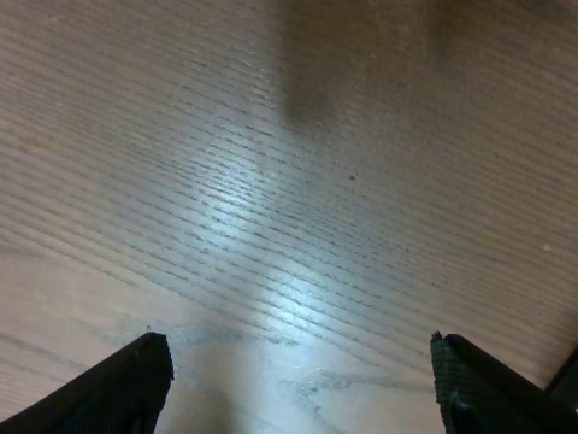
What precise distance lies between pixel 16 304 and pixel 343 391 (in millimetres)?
191

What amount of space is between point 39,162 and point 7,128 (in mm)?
18

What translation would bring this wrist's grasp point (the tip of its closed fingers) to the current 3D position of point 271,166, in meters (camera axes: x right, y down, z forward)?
(-0.008, -0.056, 0.078)

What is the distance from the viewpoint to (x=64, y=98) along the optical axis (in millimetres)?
167

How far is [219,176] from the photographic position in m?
0.177

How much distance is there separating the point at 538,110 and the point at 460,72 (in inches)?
1.44

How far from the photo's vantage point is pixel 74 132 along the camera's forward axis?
0.173m

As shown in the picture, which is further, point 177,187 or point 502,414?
point 177,187

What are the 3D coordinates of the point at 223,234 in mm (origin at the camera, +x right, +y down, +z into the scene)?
(-32, 8, 189)

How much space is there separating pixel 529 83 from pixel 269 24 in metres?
0.105

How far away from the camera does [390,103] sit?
0.519ft

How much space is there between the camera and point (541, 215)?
174mm

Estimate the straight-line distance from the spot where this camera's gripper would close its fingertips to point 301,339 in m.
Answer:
0.122

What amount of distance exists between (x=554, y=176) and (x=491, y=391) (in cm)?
13.6

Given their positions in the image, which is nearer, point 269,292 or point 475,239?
point 475,239

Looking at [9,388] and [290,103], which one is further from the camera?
[9,388]

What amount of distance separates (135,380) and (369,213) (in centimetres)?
12.7

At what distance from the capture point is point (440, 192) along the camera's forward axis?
173 mm

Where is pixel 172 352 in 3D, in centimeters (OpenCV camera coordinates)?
(-6.6, 7.7, 22.3)

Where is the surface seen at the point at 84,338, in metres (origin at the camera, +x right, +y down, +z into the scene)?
(-0.116, 0.069, 0.223)

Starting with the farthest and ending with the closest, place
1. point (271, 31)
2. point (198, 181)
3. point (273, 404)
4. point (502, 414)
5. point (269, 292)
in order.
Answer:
point (273, 404) > point (269, 292) > point (198, 181) > point (271, 31) > point (502, 414)

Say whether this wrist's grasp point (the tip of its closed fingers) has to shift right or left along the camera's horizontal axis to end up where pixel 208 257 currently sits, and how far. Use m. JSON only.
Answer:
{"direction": "left", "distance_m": 0.040}

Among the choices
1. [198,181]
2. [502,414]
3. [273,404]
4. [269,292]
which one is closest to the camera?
[502,414]

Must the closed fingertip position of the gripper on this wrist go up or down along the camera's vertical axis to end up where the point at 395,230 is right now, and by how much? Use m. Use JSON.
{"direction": "up", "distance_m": 0.027}

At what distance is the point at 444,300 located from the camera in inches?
7.73

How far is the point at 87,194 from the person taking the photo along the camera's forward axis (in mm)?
185

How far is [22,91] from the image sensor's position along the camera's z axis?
6.56 inches
